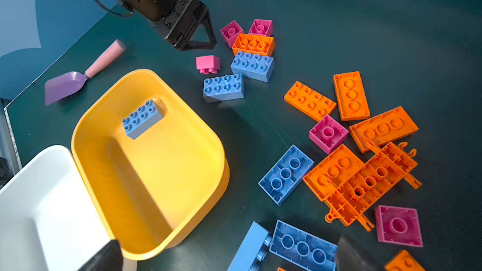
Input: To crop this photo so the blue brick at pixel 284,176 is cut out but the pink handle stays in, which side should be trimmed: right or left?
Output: right
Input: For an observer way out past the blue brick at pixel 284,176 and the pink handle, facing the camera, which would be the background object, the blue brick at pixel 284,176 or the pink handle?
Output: the blue brick
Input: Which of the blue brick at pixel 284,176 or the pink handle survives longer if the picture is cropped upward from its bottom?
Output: the pink handle
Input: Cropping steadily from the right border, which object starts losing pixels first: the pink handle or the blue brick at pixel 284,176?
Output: the blue brick
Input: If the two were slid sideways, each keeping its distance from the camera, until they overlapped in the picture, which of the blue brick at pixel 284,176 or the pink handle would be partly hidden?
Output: the pink handle
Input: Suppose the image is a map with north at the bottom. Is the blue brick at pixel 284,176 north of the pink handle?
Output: yes
